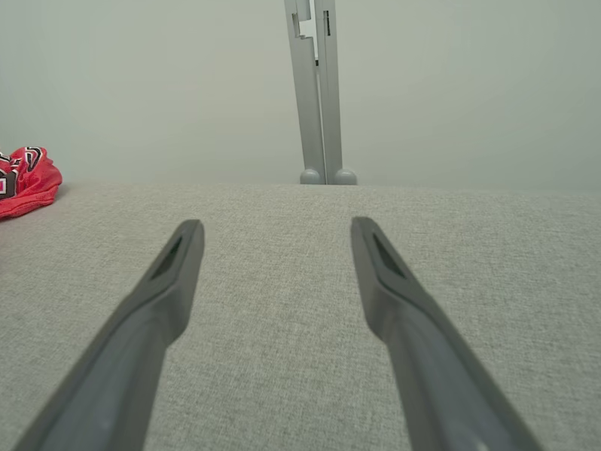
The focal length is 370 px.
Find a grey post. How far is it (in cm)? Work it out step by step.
Position in the image: (309, 81)
Opposite edges: (290, 59), (336, 55)
Size in the image = sqrt((336 - 290)^2 + (59 - 55)^2) = 46 px
Actual size ≈ 7.3 cm
Depth = focal length * actual size / size in the image = 370 * 7.3 / 46 = 58.7 cm
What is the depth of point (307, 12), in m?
0.563
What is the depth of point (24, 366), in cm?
21.5
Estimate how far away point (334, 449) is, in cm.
15.1
